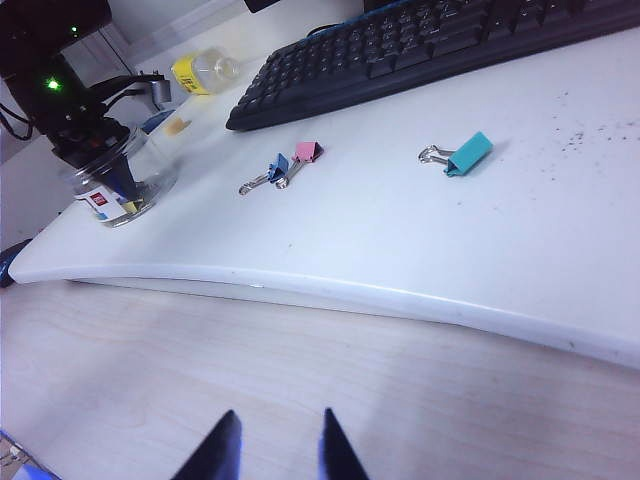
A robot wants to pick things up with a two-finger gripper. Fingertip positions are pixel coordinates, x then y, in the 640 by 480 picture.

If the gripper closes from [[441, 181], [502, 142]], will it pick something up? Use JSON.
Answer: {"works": true}

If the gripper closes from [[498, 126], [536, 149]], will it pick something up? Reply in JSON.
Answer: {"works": false, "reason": "misses"}

